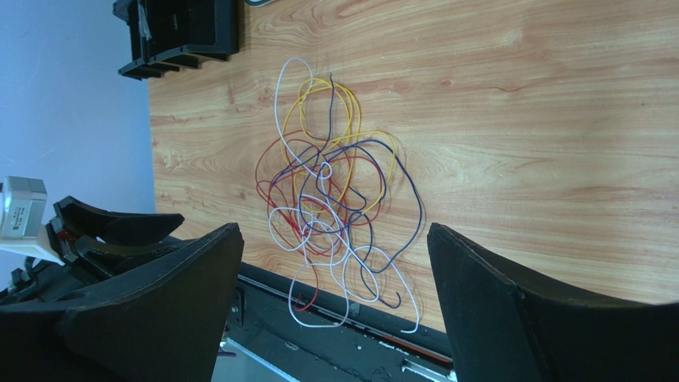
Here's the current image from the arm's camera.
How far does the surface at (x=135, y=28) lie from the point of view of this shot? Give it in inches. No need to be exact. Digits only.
27
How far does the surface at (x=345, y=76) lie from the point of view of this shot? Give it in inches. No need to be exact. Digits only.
16
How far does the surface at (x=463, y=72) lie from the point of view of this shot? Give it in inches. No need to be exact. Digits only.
13
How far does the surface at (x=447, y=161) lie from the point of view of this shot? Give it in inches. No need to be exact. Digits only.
14
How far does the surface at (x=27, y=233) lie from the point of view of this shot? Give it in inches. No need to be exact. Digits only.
11
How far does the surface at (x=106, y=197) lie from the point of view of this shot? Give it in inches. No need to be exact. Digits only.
30
